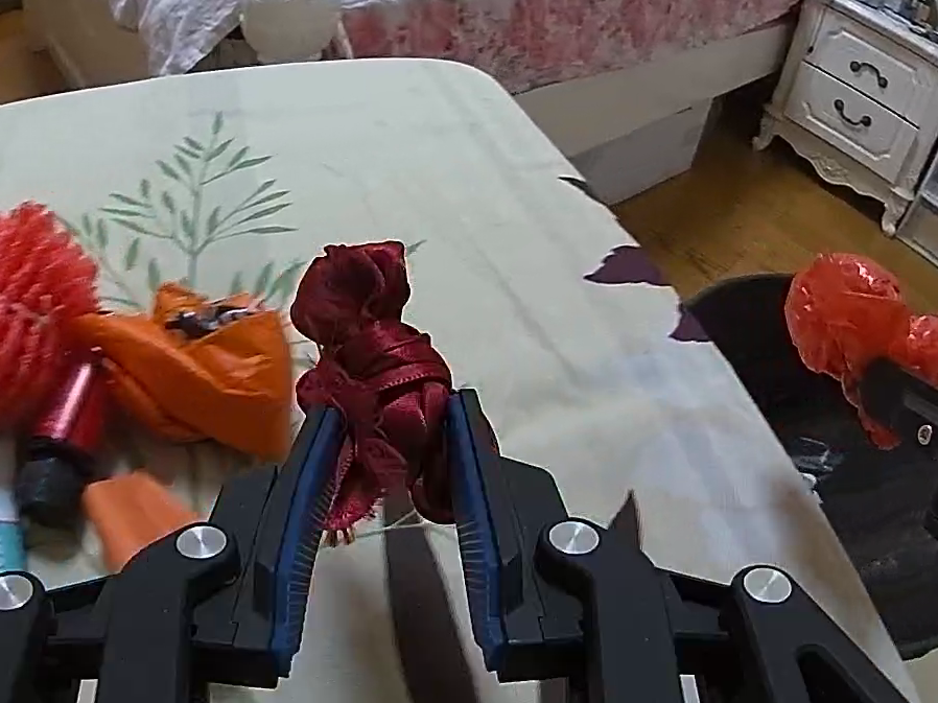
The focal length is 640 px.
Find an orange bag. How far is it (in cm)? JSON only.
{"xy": [187, 387], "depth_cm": 16.9}
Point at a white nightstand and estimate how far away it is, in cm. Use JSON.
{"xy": [866, 94], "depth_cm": 135.5}
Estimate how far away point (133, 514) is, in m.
0.152
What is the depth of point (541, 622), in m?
0.066
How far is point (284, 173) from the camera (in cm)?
30.4
